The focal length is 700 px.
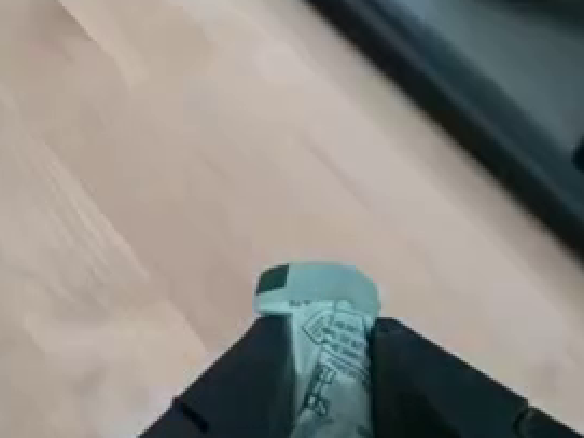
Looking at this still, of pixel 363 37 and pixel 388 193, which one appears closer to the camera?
pixel 388 193

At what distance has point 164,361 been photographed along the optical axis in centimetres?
23.4

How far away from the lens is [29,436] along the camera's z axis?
8.20 inches

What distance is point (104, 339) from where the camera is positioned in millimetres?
232

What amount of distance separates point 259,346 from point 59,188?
19.2 centimetres

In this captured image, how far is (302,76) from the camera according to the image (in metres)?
0.33

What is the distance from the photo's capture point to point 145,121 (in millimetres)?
292

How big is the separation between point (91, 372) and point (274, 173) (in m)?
0.11

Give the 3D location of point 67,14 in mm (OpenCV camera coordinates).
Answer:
(-104, -95, 317)

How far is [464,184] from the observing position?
32.0 centimetres

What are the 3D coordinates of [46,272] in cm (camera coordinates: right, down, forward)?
(-8.7, 1.9, 24.1)

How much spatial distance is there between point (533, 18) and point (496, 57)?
25.5 centimetres

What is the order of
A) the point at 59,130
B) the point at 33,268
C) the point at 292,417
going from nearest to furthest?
the point at 292,417, the point at 33,268, the point at 59,130

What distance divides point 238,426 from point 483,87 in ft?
1.01

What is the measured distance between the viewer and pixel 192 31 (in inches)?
13.09

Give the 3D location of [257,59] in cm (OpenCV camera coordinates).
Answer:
(-1.7, -7.6, 33.2)

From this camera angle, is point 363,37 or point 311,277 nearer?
point 311,277

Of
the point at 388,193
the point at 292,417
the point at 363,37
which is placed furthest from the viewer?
the point at 363,37

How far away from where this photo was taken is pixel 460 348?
0.27 m

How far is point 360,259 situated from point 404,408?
0.20 m

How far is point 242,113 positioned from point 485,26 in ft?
5.85

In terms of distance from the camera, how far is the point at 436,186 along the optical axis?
31.5cm

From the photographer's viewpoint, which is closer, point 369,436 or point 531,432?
point 531,432
